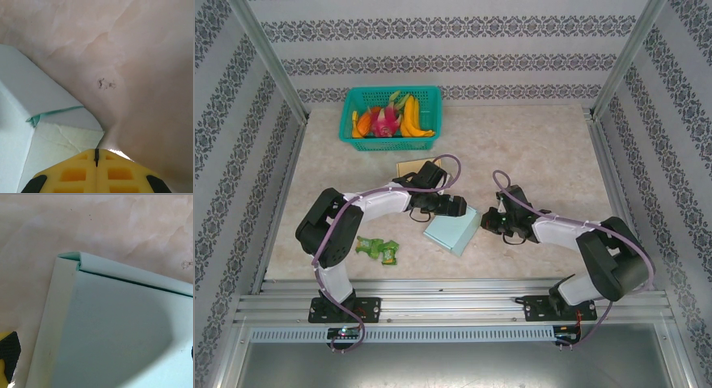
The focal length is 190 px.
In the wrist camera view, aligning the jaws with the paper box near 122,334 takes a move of 0.01 m to the right and 0.01 m up.
